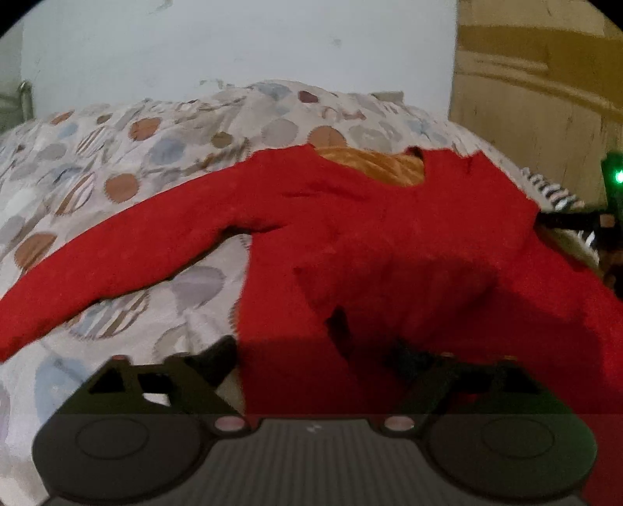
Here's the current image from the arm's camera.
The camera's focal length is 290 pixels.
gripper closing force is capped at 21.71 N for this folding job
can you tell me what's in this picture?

a long-sleeved garment is spread out over bedding with a circle pattern, with black gripper parts in front and a plain wall and some cardboard behind.

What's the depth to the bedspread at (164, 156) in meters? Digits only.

0.347

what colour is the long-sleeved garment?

bright red

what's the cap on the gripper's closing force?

the gripper's closing force is capped at 21.71 N.

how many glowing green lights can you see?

just one

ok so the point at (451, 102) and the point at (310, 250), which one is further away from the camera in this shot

point at (451, 102)

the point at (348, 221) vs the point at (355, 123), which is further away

point at (355, 123)

